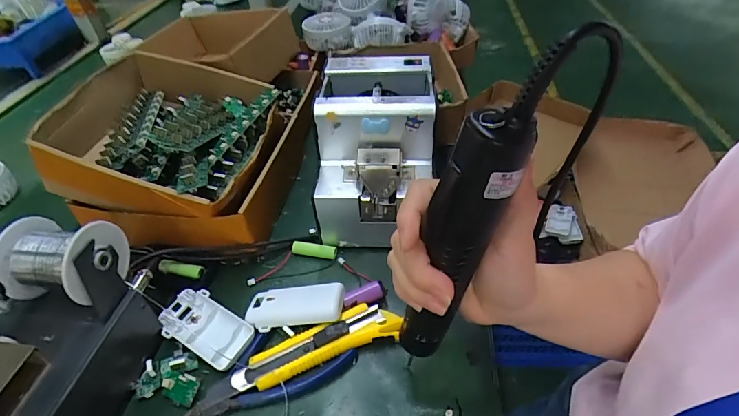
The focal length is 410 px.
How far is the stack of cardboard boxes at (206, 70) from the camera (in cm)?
49.0
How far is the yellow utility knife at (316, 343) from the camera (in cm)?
36.6
